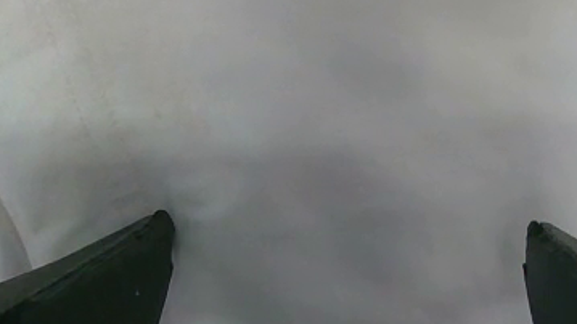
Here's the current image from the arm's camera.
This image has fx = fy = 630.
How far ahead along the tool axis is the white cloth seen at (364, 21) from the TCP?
4.9 centimetres
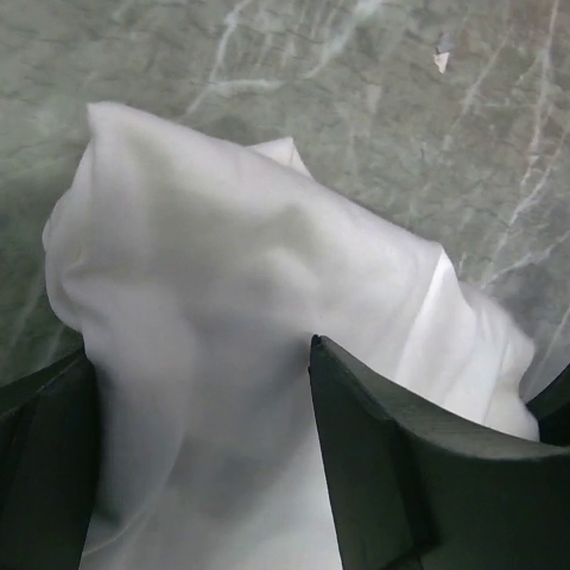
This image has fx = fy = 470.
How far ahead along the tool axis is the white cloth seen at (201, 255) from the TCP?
1.7 centimetres
